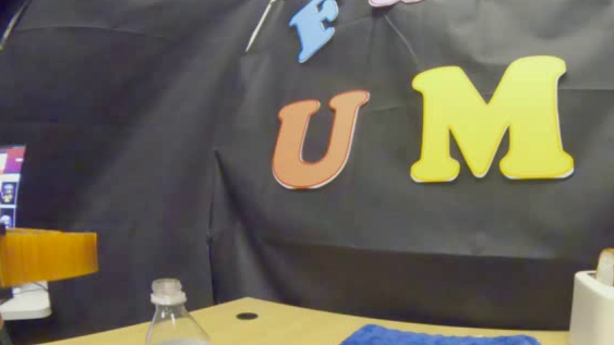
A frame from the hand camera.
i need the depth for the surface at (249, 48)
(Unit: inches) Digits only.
58.3

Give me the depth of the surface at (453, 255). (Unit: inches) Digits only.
28.0

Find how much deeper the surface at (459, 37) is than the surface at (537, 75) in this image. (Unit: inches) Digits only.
6.7

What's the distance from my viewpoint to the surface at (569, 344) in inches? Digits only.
17.6

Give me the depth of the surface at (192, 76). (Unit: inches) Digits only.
52.4

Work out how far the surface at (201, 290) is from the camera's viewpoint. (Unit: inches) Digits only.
48.3

